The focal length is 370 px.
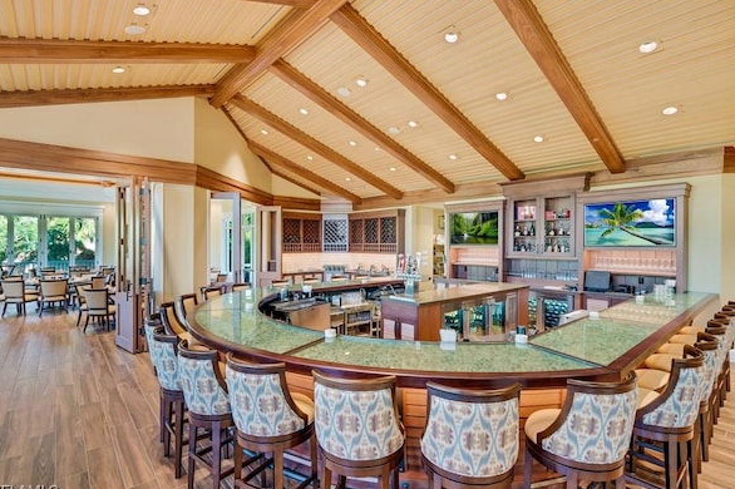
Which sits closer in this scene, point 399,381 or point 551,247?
point 399,381

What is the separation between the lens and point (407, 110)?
6127 millimetres

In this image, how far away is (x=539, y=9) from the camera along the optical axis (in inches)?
148

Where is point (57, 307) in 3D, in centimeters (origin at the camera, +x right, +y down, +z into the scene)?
(-805, 164, 985)

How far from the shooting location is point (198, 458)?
2.59 meters

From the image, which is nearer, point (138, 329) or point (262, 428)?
point (262, 428)

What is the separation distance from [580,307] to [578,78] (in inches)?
158

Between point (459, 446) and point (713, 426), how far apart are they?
11.3ft

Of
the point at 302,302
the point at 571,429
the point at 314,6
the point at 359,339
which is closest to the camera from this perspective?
the point at 571,429

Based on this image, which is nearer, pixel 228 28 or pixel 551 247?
pixel 228 28

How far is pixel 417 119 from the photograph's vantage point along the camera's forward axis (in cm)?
632

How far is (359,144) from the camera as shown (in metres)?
7.84

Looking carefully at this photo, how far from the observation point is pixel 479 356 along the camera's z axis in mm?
2367

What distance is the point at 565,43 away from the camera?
411 cm

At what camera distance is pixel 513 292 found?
602 cm

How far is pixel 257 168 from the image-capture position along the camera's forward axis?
1009 cm

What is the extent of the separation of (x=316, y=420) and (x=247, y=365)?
1.55 feet

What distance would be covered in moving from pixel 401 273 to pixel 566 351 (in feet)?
15.7

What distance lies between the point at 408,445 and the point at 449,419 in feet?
2.67

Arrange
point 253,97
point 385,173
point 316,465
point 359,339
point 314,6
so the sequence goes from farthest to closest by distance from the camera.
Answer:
point 385,173 > point 253,97 > point 314,6 > point 359,339 > point 316,465

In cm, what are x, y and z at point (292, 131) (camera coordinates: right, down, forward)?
(-156, -238, 779)

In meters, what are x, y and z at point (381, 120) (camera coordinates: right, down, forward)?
(0.26, -2.20, 6.61)

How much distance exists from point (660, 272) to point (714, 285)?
68cm
